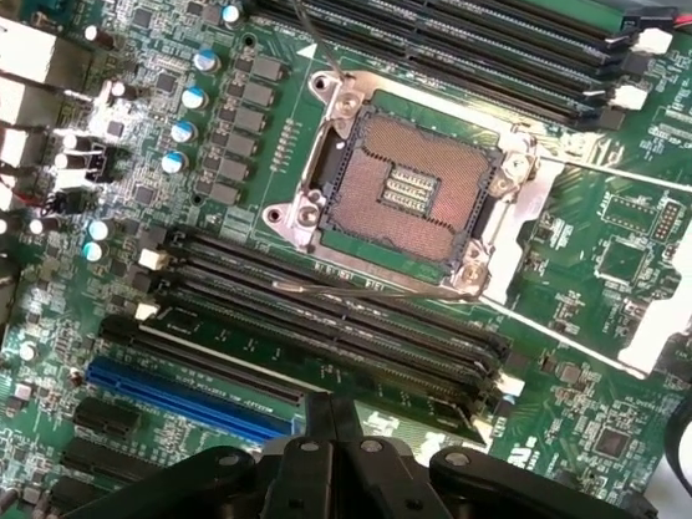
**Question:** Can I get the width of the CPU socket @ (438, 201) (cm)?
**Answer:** 8.5 cm.

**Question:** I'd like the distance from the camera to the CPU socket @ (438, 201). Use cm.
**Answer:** 19.6 cm.

